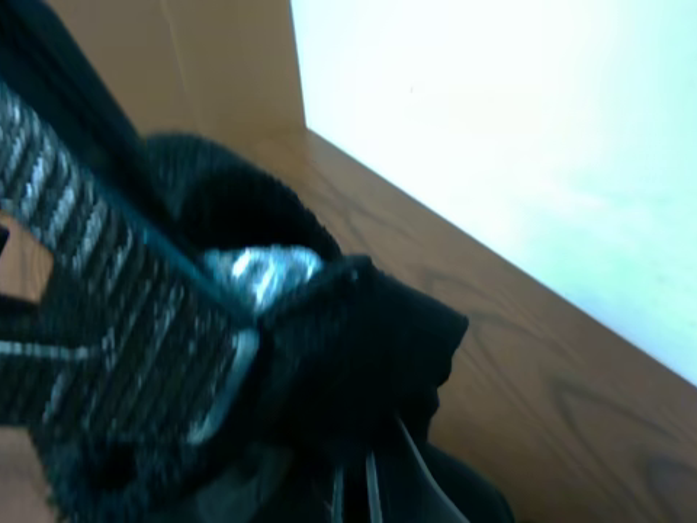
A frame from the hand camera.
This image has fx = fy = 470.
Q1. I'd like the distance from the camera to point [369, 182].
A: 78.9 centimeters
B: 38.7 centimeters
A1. A: 78.9 centimeters

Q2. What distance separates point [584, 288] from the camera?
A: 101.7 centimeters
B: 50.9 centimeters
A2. B: 50.9 centimeters

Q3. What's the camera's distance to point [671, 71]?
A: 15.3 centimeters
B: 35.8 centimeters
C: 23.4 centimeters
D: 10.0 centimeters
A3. B: 35.8 centimeters

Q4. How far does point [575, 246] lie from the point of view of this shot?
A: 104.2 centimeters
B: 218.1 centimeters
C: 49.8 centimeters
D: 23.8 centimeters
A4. C: 49.8 centimeters

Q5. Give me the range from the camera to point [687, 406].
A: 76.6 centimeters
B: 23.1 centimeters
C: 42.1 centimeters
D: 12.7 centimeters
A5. C: 42.1 centimeters

